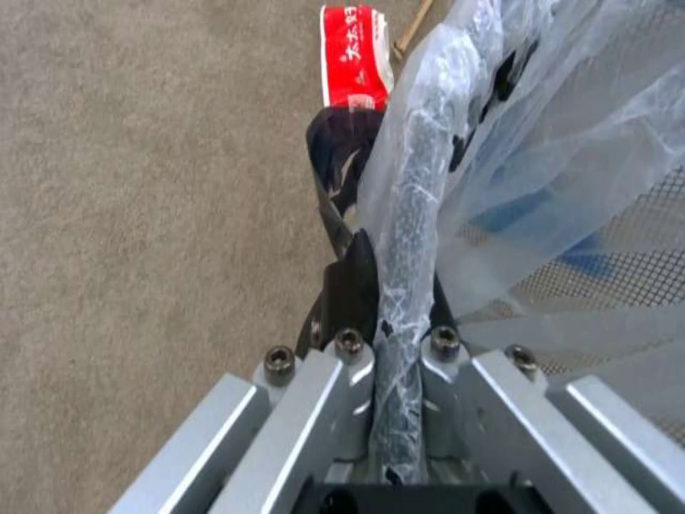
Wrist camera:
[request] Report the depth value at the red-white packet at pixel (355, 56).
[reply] approx. 48.7 centimetres
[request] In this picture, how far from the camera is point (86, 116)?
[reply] approx. 43.1 centimetres
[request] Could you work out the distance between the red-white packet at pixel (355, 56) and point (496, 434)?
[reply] approx. 47.6 centimetres
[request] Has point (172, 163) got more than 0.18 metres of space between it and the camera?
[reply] yes
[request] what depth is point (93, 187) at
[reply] approx. 40.7 centimetres
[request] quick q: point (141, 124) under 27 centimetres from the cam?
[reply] no
